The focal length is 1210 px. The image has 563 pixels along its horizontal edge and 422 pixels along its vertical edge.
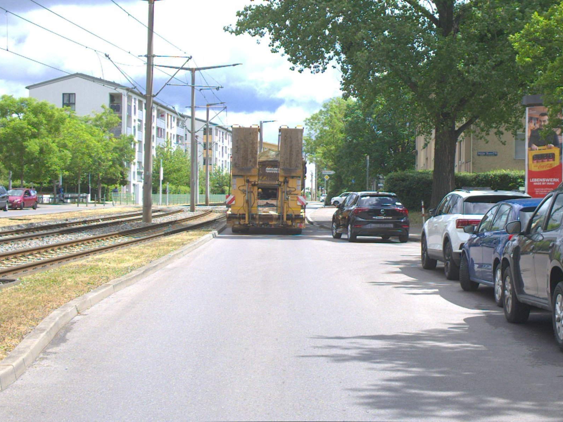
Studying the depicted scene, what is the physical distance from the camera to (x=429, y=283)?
20.0m

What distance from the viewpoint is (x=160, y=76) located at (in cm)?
5166

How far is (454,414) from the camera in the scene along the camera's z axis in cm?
840

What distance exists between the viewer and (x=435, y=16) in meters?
45.1

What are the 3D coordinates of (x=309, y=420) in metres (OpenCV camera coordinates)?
(0.19, 1.42, 8.24)

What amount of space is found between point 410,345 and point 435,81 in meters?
33.0

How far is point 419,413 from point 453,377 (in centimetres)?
179

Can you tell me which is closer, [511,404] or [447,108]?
[511,404]

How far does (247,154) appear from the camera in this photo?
38.1m

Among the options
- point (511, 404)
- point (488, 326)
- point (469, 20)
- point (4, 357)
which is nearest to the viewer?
point (511, 404)

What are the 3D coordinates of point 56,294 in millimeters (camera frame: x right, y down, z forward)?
(-3068, 1134, 16465)

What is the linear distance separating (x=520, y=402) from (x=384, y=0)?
35.2m

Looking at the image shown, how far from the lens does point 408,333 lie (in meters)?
13.2

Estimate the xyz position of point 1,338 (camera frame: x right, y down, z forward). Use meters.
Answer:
(-2.69, 1.22, 11.63)

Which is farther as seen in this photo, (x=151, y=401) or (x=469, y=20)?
(x=469, y=20)

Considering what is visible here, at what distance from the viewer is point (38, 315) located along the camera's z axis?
44.9ft

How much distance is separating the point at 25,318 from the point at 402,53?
29822mm

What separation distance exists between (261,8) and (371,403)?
36.0 meters

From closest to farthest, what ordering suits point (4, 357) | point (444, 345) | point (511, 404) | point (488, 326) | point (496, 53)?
point (511, 404), point (4, 357), point (444, 345), point (488, 326), point (496, 53)

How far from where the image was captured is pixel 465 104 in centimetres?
4232

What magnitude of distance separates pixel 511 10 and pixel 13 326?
1225 inches

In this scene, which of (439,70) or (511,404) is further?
(439,70)

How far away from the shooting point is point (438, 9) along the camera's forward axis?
4875 cm
